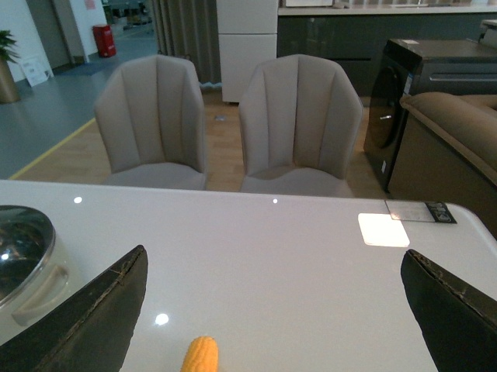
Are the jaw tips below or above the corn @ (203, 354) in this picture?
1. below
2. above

2.

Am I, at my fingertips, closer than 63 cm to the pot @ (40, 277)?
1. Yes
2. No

1.

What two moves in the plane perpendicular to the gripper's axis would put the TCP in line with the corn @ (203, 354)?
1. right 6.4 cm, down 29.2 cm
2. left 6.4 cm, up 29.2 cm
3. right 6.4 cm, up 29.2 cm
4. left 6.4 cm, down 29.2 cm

4.

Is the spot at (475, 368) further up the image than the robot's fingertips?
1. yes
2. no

2.

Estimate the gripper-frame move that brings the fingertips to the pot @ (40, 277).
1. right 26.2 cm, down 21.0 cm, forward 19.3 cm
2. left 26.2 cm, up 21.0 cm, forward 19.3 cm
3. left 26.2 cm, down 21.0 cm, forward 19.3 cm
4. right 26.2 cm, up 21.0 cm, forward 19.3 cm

3.

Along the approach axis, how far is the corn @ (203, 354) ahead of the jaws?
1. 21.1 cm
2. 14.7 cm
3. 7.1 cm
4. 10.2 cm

2.

